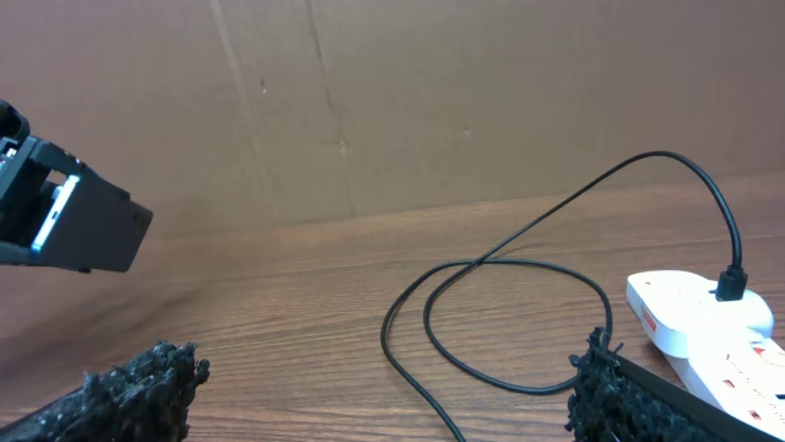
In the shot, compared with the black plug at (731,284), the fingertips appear lower.
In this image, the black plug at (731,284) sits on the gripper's right.
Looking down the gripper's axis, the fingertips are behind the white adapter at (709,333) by 5.3 inches.
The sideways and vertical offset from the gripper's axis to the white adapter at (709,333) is 8.3 inches to the right and 4.1 inches down.
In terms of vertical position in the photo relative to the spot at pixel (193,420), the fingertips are further up.
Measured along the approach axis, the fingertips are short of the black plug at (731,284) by 5.9 inches.
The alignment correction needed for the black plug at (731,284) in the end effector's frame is 8.9 inches to the right and 3.0 inches down.
